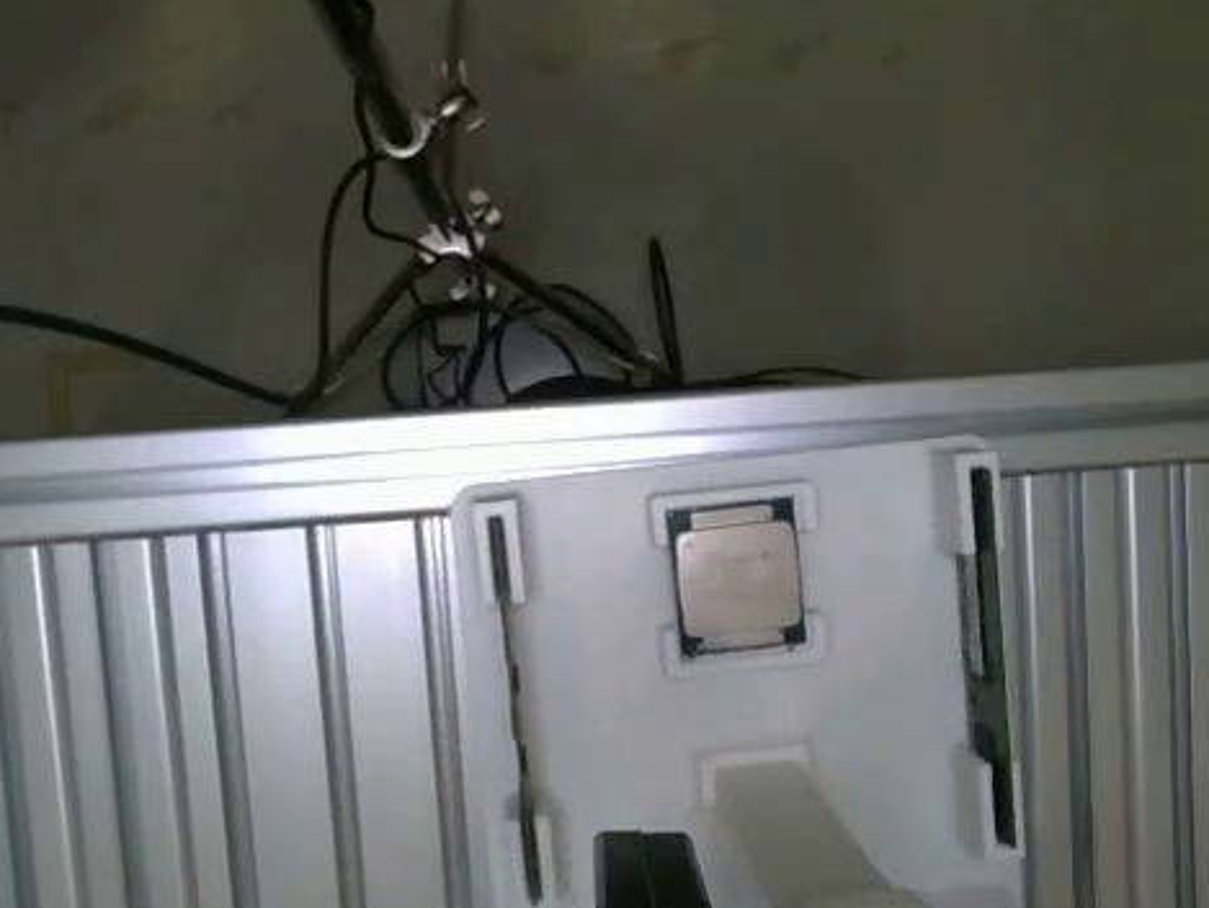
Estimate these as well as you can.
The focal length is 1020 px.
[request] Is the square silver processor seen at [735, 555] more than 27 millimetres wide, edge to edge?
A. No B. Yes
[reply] B
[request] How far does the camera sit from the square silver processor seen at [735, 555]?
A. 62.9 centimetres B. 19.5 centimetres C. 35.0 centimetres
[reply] C
